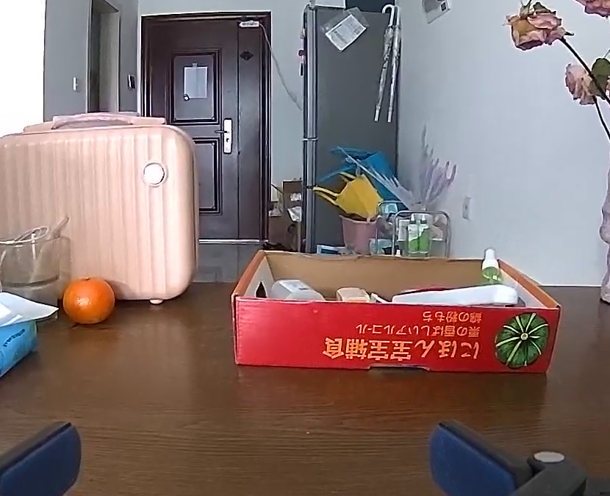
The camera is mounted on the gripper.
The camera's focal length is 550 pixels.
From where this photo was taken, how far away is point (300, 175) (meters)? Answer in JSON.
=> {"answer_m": 4.9}
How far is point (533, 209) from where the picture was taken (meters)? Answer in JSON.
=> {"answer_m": 1.6}
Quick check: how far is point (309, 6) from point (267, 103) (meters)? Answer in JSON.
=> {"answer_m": 1.8}
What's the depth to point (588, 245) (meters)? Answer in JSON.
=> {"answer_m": 1.3}
